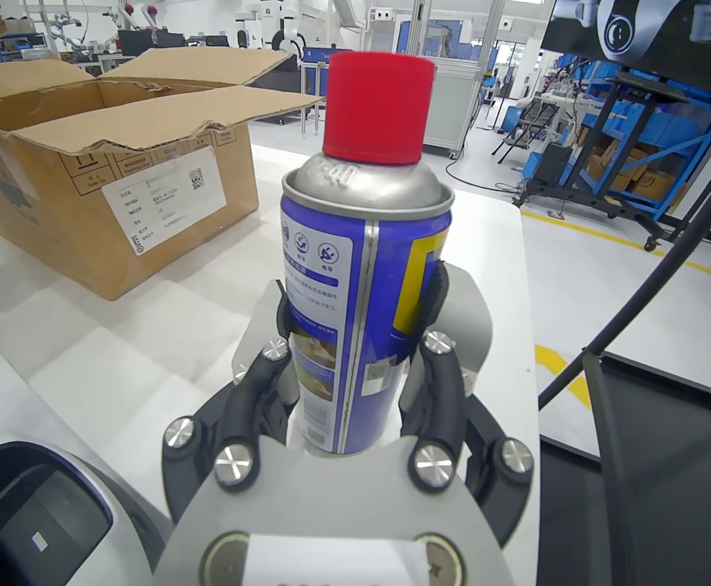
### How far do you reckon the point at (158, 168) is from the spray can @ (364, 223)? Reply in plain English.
Measured point to point, the point at (158, 168) and the spray can @ (364, 223) are 0.273 metres apart.

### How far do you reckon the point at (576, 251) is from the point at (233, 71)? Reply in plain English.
Measured point to point, the point at (576, 251) and the point at (233, 71) are 2.179 metres apart.

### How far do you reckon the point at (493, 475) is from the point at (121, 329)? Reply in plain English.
Measured point to point, the point at (493, 475) and the point at (121, 329) are 0.295 metres apart.

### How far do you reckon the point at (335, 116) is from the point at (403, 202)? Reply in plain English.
Measured point to point, the point at (335, 116) and the point at (403, 202) are 0.034 metres apart.

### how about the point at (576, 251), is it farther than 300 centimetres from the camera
no

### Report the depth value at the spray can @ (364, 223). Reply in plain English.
Seen from the camera, the spray can @ (364, 223) lies at a depth of 0.078 metres.

